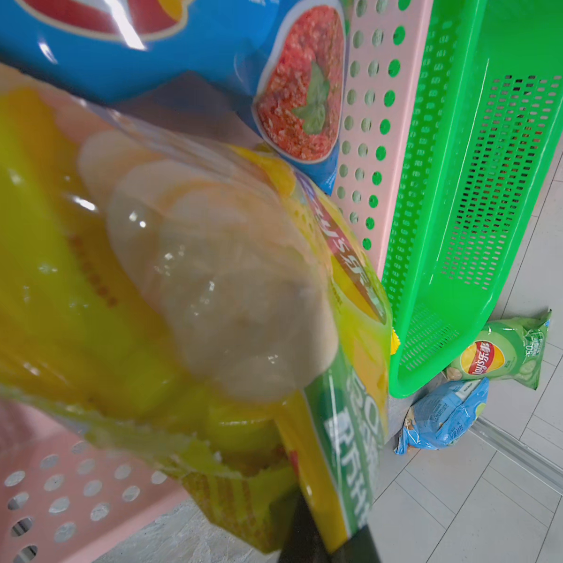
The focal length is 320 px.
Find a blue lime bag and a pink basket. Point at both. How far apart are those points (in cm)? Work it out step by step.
Blue lime bag: pixel (440, 417), depth: about 61.3 cm
Pink basket: pixel (5, 491), depth: about 17.8 cm
Offset in the image plane: about 42.1 cm
Depth offset = 61.3 - 17.8 = 43.5 cm
Distance = sqrt(offset in the image plane^2 + depth offset^2) = sqrt(42.1^2 + 43.5^2) = 60.5 cm
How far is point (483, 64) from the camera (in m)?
0.377
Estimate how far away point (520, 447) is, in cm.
71.3
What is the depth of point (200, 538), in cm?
33.7
